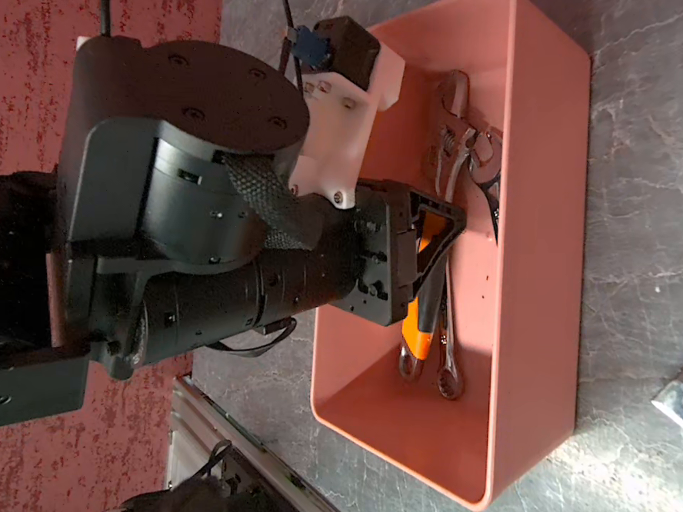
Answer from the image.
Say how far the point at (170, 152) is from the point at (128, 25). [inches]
26.6
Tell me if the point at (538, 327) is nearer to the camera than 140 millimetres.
no
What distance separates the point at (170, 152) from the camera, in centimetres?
17.7
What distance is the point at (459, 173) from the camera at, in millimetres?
356
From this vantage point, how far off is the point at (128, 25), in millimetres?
759
